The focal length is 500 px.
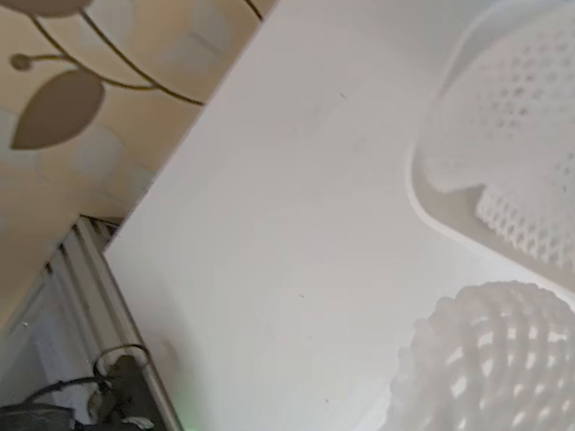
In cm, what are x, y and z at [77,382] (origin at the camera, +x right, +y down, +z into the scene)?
(-20.1, 16.3, 60.0)

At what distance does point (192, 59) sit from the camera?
696 mm

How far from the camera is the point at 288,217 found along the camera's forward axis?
48.2cm

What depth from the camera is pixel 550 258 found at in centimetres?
25.3

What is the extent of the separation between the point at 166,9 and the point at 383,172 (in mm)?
362

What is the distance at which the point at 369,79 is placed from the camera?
457 mm

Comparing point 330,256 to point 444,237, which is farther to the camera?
point 330,256

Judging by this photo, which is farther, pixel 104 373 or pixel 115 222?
pixel 115 222

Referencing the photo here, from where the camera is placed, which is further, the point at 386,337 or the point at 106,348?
the point at 106,348

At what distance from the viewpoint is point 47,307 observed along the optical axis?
71.7 centimetres

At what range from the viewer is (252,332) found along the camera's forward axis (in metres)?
0.476

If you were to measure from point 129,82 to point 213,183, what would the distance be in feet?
0.621

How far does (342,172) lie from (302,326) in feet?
0.427

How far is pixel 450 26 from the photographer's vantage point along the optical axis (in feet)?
1.339

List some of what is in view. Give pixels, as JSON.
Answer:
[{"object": "white foam net", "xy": [499, 415]}]

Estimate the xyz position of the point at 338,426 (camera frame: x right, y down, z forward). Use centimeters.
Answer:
(4.0, 15.4, 38.6)

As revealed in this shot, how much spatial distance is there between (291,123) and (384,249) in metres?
0.172

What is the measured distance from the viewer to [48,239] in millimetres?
758
